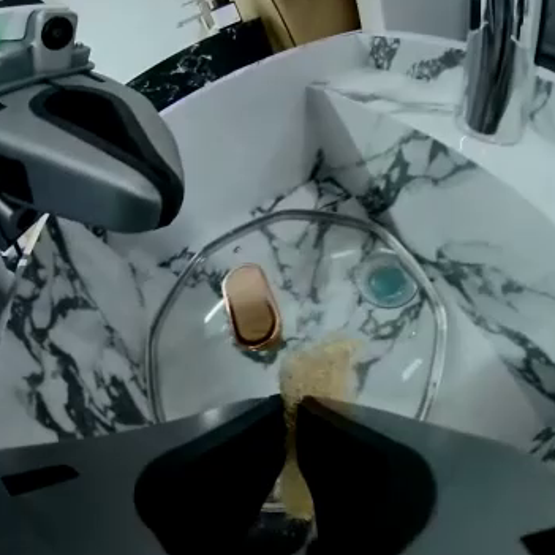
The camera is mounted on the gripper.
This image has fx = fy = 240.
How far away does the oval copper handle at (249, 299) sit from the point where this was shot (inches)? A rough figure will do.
7
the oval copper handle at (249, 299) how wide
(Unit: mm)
34
